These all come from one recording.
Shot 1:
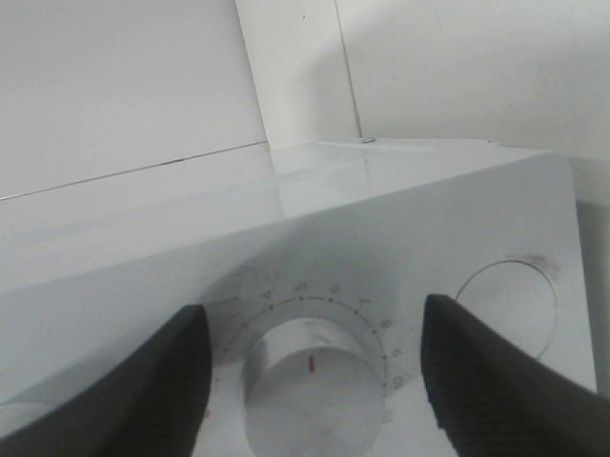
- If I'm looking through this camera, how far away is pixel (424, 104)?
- I'd estimate 266 mm.
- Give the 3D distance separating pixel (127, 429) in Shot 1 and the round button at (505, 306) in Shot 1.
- The distance is about 113 mm.
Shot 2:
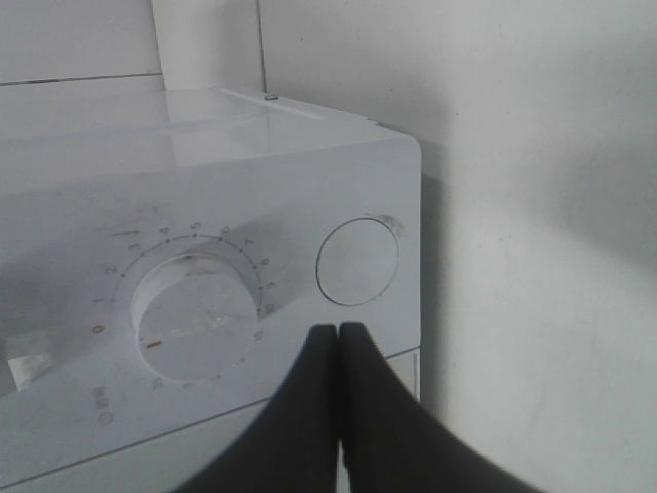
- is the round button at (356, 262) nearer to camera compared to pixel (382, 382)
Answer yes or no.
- no
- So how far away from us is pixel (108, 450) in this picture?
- Looks like 176 mm.
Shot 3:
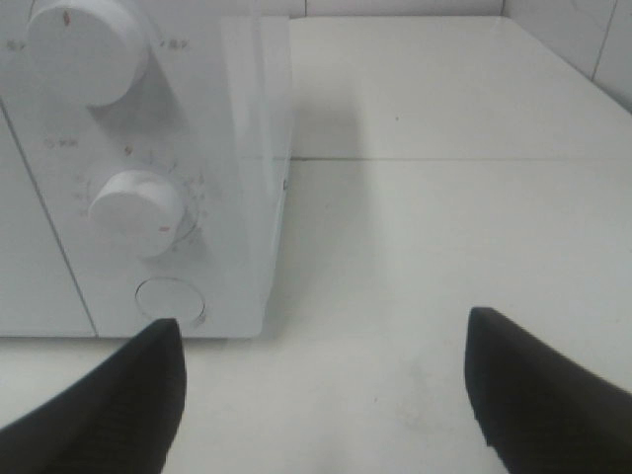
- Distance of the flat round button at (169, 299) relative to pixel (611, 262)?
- Close to 326 mm.
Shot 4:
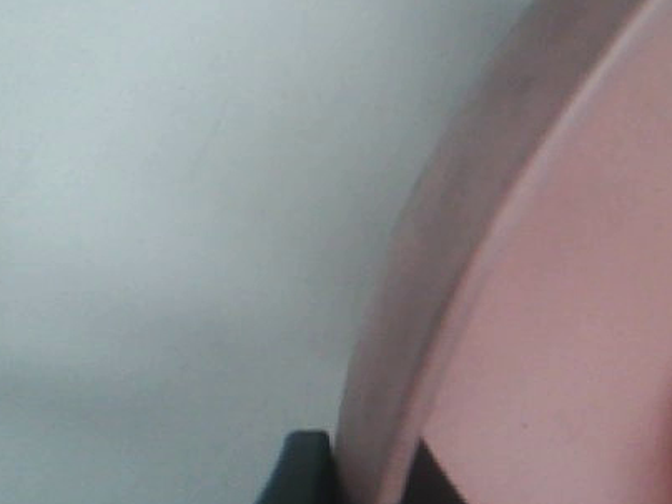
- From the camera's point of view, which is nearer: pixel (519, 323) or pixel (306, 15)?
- Pixel (519, 323), it seems.
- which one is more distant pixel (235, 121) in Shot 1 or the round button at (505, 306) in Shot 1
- Pixel (235, 121) in Shot 1, I'd say.
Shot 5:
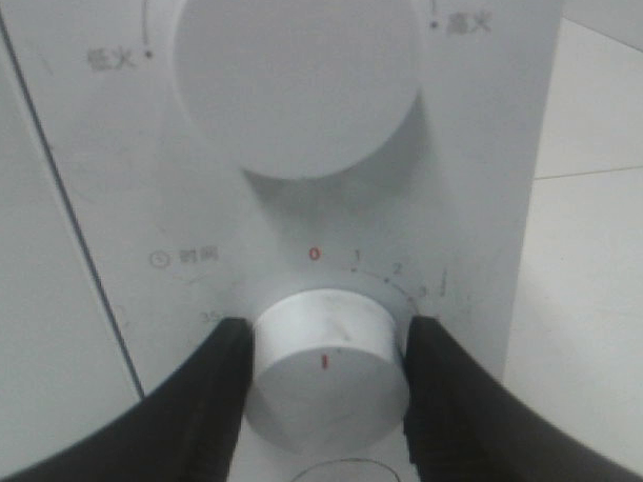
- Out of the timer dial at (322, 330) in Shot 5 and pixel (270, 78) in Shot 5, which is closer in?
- Should be pixel (270, 78) in Shot 5.
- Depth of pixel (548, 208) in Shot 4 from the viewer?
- Estimated at 113 mm.
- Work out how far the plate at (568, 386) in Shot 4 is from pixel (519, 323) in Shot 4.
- Straight line: 18 mm.
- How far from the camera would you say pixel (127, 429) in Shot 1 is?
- 64 mm from the camera.
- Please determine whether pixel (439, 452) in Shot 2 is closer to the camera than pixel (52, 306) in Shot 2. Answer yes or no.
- yes
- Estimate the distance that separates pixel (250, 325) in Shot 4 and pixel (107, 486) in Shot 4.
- It comes to 53 mm.
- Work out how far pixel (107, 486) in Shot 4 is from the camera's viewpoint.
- That's 205 mm.
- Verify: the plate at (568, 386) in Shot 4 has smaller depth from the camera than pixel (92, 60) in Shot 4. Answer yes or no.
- yes
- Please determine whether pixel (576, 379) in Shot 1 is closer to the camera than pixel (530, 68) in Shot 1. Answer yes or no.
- yes
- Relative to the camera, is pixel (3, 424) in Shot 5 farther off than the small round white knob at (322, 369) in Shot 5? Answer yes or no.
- yes
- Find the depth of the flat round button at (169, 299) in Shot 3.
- Its depth is about 260 mm.
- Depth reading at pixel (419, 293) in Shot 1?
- 135 mm or so.
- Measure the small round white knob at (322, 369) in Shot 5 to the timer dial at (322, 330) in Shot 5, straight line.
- The distance is about 8 mm.
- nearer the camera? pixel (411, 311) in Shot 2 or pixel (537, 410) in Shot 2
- Pixel (537, 410) in Shot 2 is closest.
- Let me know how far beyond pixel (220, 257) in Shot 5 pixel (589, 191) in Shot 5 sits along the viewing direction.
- My estimate is 276 mm.
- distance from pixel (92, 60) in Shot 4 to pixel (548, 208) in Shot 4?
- Looks like 109 mm.
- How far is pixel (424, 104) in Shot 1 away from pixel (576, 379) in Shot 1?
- roughly 161 mm
